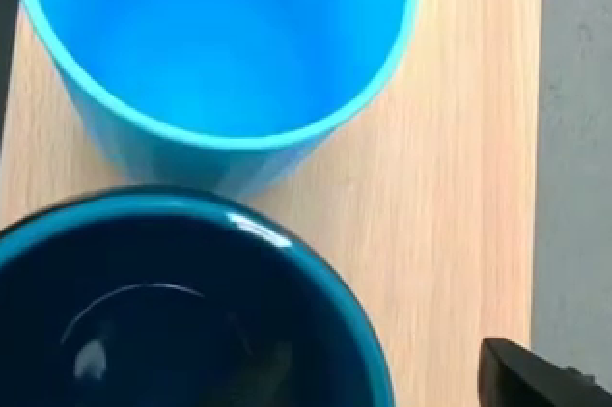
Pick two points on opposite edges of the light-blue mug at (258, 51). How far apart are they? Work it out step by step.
Physical size ≈ 7.4 cm
Endpoints: (49, 51), (402, 51)
Size in pixels = 402 - 49 = 353 px
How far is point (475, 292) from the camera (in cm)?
24.0
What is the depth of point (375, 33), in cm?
15.5
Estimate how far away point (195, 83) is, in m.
0.213
